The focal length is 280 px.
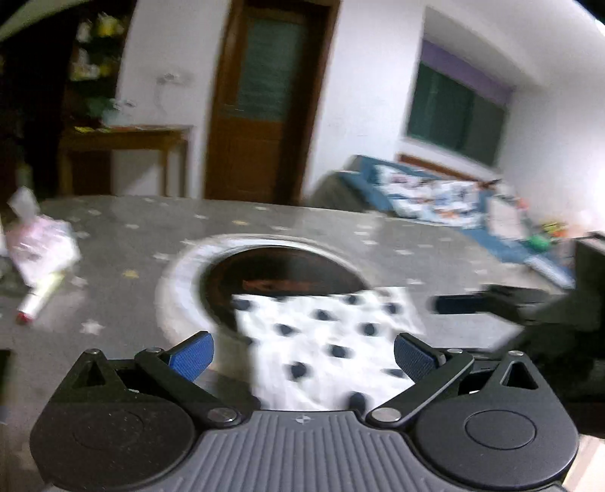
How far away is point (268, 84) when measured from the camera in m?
2.02

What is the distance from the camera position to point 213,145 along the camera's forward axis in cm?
200.3

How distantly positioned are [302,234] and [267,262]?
132mm

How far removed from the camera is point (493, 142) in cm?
296.4

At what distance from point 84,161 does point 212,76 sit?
4.349 feet

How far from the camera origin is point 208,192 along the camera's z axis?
219.5 cm

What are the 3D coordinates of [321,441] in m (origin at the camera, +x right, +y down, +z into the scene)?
(0.004, 0.038, 0.052)

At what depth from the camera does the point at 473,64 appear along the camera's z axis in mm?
2372

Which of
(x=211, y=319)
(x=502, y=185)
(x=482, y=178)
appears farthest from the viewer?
(x=482, y=178)

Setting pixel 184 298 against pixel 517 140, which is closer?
pixel 184 298

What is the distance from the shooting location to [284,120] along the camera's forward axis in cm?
218.8

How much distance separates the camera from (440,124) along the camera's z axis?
2.80m

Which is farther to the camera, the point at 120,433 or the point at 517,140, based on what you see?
the point at 517,140

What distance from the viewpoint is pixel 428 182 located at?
7.185 feet

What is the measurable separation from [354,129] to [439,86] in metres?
1.61

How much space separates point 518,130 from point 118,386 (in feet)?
14.18

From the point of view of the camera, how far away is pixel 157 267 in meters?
0.35

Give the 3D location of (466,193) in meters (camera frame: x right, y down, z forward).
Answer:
(1.530, -0.685, 2.281)

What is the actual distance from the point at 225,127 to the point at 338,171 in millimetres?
1037

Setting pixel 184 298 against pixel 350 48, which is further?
pixel 350 48

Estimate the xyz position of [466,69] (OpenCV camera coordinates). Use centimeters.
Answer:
(200.8, -244.1, 241.4)

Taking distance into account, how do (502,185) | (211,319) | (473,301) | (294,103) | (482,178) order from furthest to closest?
(482,178) > (502,185) > (294,103) > (211,319) > (473,301)

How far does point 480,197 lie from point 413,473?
10.034ft
